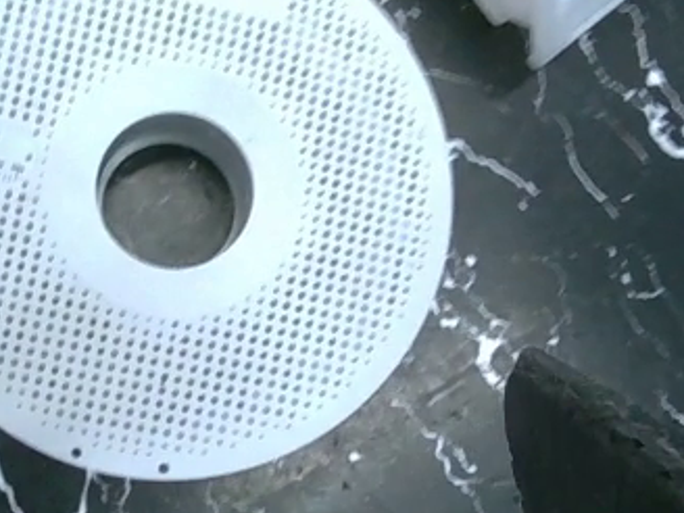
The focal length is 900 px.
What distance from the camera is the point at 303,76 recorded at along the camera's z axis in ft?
1.054

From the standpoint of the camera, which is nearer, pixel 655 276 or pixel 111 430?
pixel 111 430

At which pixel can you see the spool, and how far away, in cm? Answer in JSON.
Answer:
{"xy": [297, 261], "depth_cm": 31.7}

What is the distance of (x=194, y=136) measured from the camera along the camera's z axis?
34.0cm

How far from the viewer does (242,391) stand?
310 millimetres

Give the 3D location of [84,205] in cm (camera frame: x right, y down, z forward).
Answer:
(-8.8, -1.7, 30.1)

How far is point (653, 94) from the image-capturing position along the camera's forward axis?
42.7cm

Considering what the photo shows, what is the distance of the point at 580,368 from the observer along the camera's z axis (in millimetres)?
412

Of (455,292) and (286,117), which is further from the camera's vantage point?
(455,292)

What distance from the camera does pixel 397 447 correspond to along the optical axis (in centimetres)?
39.0

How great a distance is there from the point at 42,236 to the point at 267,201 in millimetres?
78

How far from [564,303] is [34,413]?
0.234 metres

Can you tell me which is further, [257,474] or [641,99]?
[641,99]

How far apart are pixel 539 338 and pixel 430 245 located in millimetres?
104

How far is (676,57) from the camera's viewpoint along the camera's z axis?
43.1cm

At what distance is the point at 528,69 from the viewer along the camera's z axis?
0.414 m

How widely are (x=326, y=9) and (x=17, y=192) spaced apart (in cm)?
12.7

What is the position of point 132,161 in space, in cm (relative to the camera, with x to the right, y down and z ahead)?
(-8.8, -4.0, 37.0)
